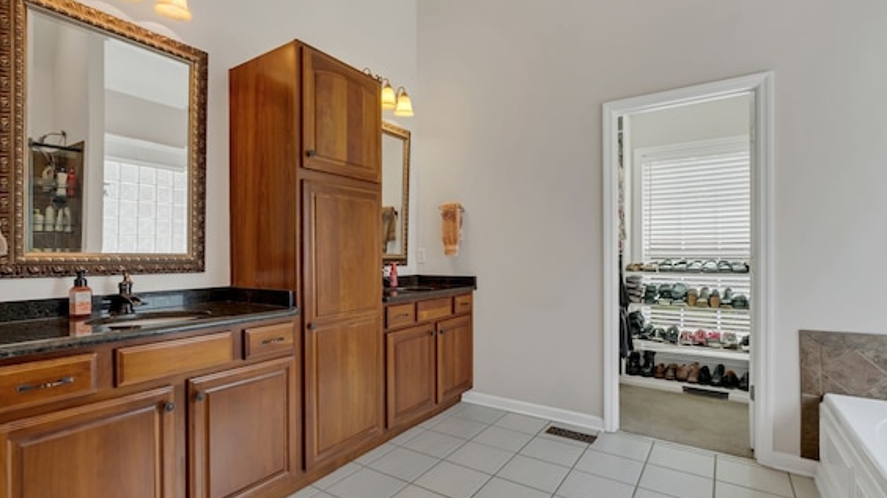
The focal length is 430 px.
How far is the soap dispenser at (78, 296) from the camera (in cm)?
181.6
